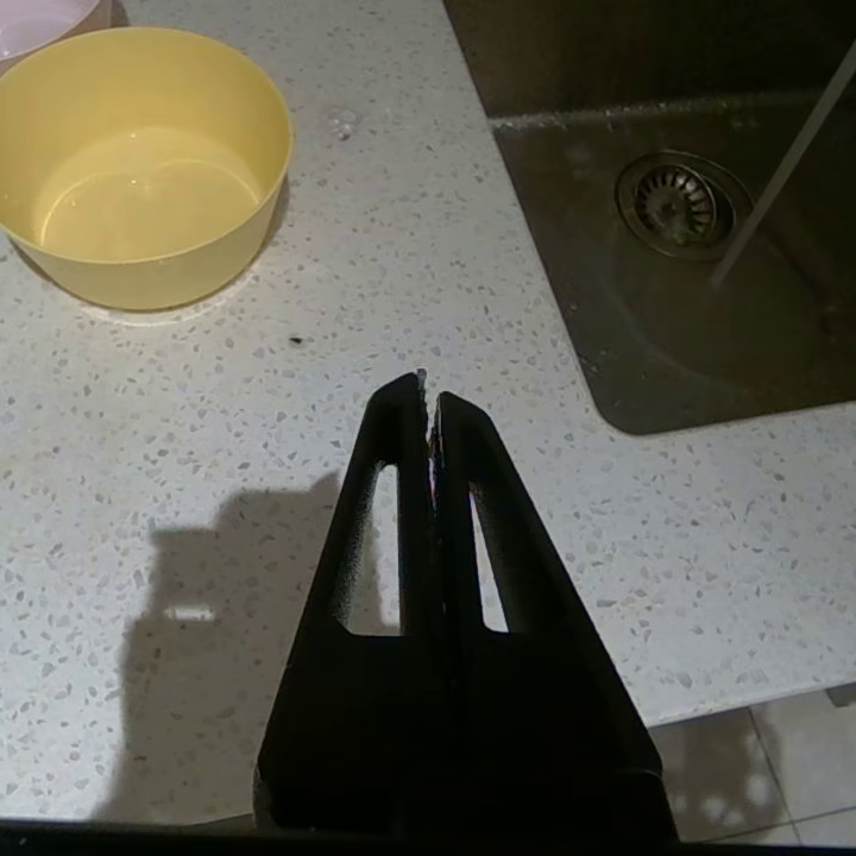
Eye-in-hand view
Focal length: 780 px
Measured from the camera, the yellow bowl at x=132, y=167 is 13.3 inches away.
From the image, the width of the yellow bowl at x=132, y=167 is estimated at 4.7 inches.
